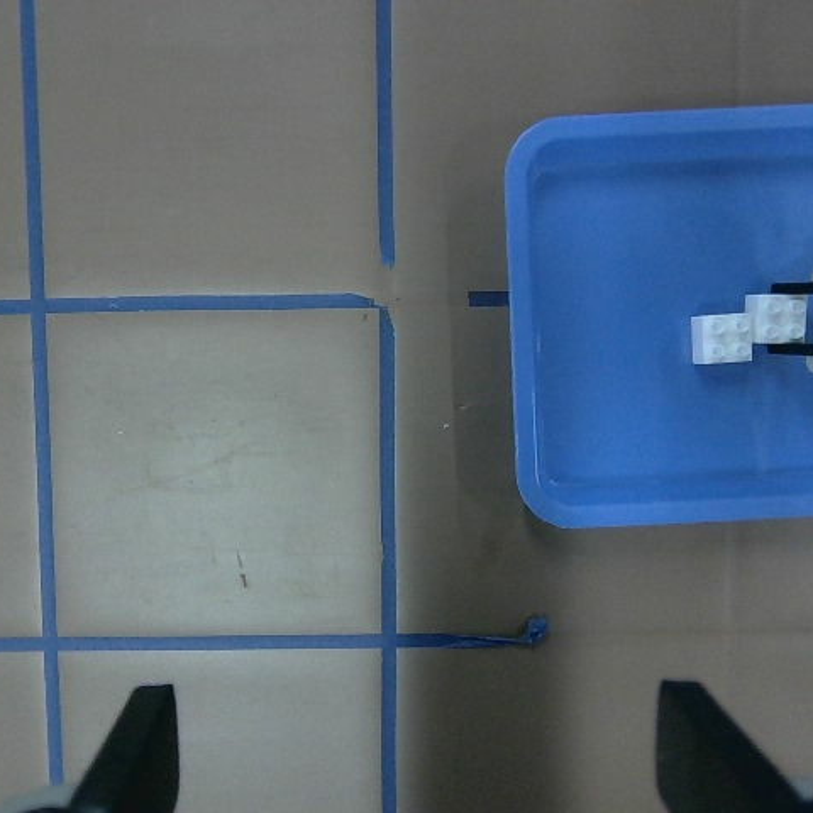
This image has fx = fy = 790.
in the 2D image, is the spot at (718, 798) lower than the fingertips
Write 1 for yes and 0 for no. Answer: 1.
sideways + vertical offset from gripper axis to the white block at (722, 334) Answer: You'd move 8.8 in right and 2.6 in up.
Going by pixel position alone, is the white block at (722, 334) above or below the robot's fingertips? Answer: The white block at (722, 334) appears above the robot's fingertips in the camera image.
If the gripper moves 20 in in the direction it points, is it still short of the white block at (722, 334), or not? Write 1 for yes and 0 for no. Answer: 0
